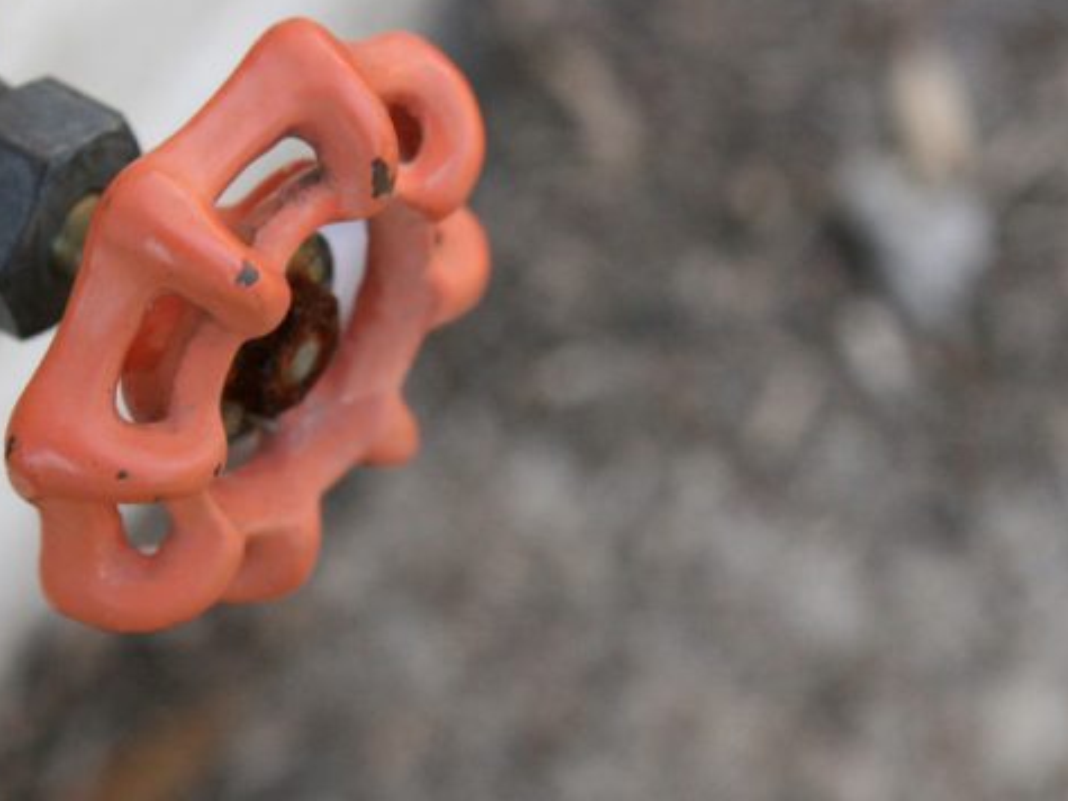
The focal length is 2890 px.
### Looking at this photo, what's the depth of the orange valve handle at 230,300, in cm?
Estimated at 22.3cm.

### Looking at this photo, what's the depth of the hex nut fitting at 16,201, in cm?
Estimated at 25.9cm.

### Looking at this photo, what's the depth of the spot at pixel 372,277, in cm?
Estimated at 25.4cm.

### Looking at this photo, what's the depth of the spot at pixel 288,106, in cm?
Estimated at 22.7cm.

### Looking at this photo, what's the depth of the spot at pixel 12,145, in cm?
Estimated at 26.0cm.

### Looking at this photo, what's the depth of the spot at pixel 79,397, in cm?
Estimated at 22.3cm.

